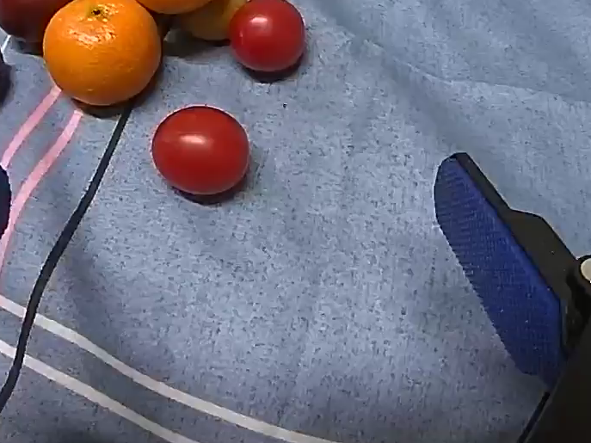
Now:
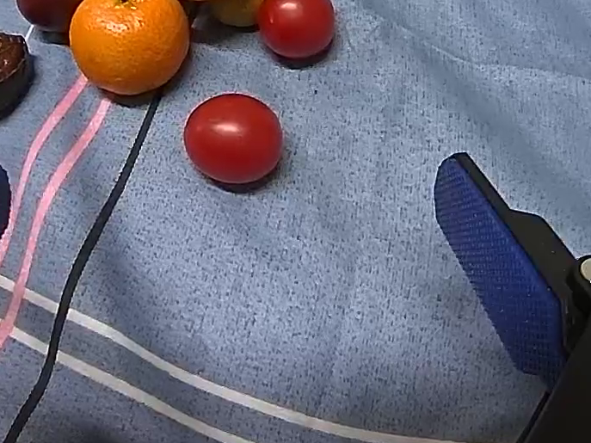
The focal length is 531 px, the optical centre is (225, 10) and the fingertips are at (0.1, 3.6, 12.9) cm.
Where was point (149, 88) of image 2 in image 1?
[120, 99]
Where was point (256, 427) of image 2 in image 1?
[220, 435]
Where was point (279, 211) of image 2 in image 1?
[245, 223]
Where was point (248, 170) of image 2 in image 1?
[214, 182]
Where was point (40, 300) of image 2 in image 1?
[9, 305]
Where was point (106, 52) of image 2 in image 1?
[78, 63]
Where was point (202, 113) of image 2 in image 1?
[171, 125]
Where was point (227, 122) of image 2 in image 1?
[194, 134]
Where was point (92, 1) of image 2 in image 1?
[66, 13]
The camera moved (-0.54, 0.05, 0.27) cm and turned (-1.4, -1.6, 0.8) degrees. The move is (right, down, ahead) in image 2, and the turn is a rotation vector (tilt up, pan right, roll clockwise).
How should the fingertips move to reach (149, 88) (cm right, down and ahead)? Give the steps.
Match in image 1: (120, 99)
Lens distortion: too large to triangulate
Depth by eye ~ 19.1 cm
Right of the camera = (x - centre x) * depth / focal length = (149 - 225) * 19.1 / 531 = -2.7 cm
Down from the camera = (y - centre y) * depth / focal length = (88 - 10) * 19.1 / 531 = 2.8 cm
From the fingertips = (right, down, depth) - fingertips = (-2.7, 2.8, 19.1) - (0.1, 3.6, 12.9) = (-2.8, -0.8, 6.2) cm
If I closed now, would that point be between the fingertips? no
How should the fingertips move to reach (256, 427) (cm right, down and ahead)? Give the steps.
Match in image 1: (220, 435)
Lens distortion: too large to triangulate
Depth by eye ~ 11.1 cm
Right of the camera ~ 0.9 cm
Down from the camera ~ 11.3 cm
From the fingertips = (right, down, depth) - fingertips = (0.9, 11.3, 11.1) - (0.1, 3.6, 12.9) = (0.8, 7.7, -1.8) cm
If I closed now, would that point be between the fingertips? no
